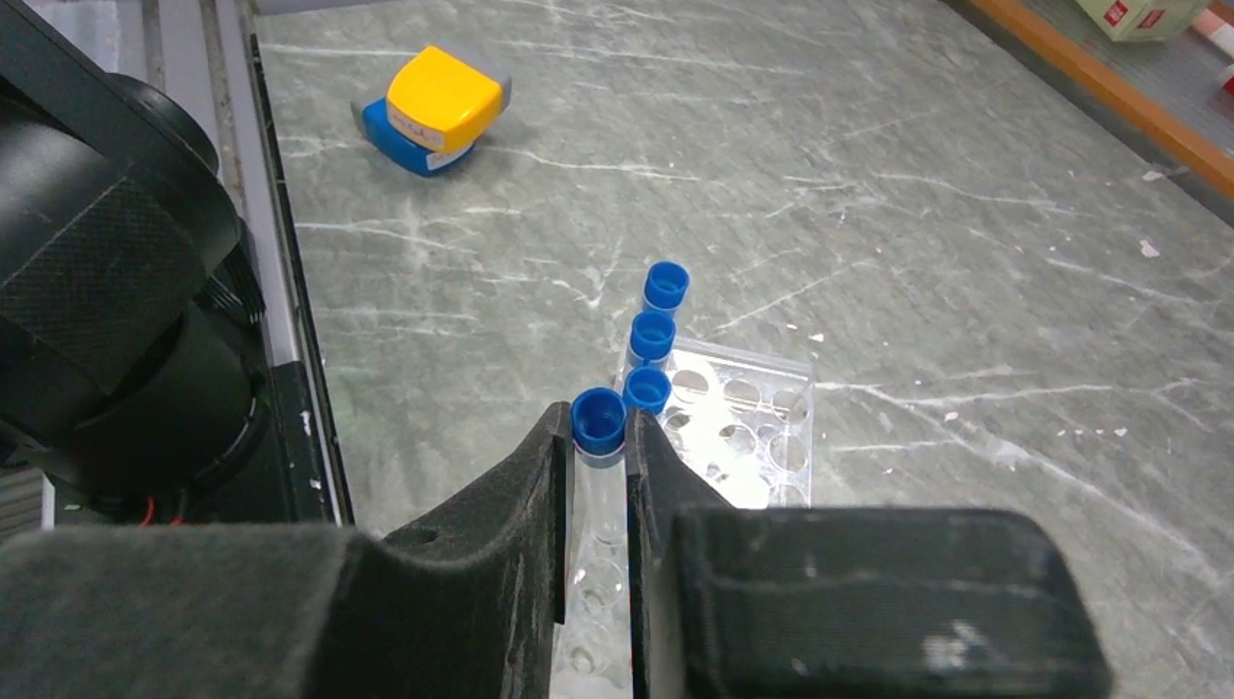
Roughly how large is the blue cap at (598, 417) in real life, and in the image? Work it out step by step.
True size ≈ 1.5 cm
Opposite edges: (598, 388), (598, 455)
Apparent size = 455 - 388 = 67 px
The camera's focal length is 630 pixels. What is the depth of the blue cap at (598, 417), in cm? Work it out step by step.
Distance = focal length * true size / apparent size = 630 * 1.5 / 67 = 14.1 cm
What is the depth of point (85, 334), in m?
0.129
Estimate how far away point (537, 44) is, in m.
0.390
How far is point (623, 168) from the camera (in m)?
0.340
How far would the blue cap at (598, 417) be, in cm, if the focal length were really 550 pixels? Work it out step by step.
Distance = focal length * true size / apparent size = 550 * 1.5 / 67 = 12.3 cm
